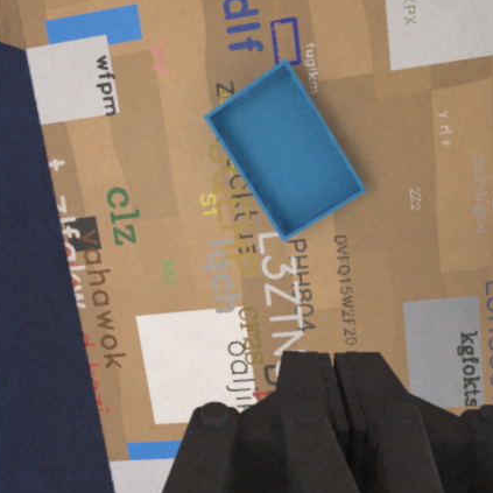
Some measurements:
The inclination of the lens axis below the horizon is 77°.
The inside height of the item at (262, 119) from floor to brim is 2cm.
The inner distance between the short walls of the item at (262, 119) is 8cm.
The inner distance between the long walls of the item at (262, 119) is 5cm.
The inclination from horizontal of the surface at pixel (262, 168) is 0°.
